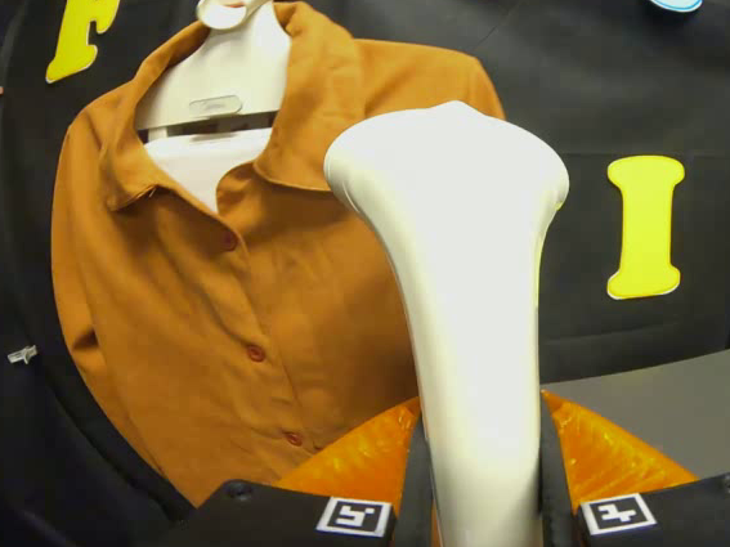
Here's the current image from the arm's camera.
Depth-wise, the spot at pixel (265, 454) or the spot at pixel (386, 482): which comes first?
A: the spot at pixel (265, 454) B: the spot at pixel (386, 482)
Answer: B: the spot at pixel (386, 482)
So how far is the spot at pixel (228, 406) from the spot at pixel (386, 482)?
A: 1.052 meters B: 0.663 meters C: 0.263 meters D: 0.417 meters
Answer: C: 0.263 meters
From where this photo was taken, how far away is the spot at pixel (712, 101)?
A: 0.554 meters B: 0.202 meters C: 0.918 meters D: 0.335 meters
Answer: A: 0.554 meters
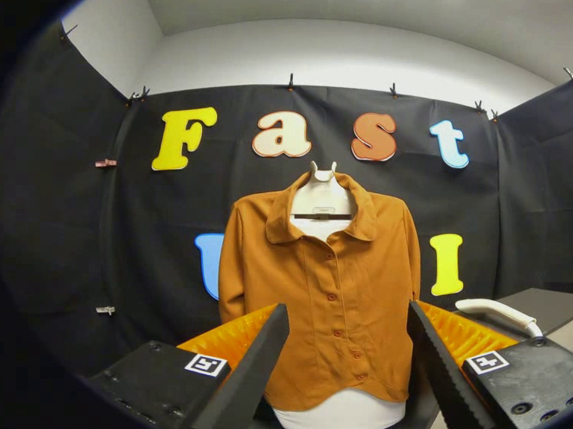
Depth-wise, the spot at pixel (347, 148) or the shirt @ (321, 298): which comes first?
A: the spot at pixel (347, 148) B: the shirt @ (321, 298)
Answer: B: the shirt @ (321, 298)
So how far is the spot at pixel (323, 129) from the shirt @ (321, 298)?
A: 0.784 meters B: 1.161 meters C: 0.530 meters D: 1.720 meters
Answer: A: 0.784 meters
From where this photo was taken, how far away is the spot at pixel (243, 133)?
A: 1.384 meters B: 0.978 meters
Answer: B: 0.978 meters
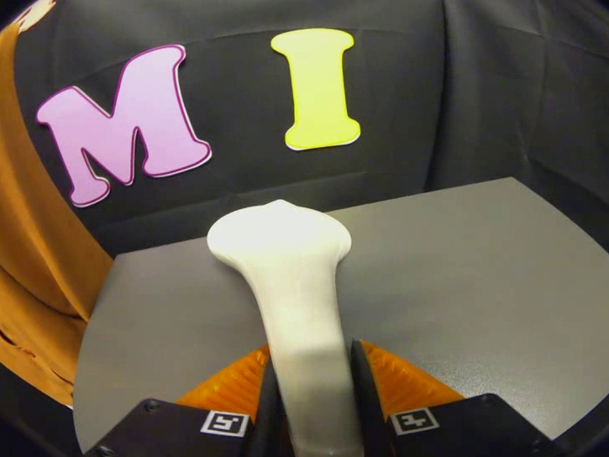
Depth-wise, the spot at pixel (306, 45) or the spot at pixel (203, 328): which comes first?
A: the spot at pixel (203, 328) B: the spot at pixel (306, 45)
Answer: A: the spot at pixel (203, 328)
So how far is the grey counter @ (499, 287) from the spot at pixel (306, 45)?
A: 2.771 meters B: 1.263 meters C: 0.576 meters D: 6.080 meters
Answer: C: 0.576 meters
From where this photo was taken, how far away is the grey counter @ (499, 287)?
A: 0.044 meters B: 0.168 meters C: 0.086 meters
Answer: B: 0.168 meters
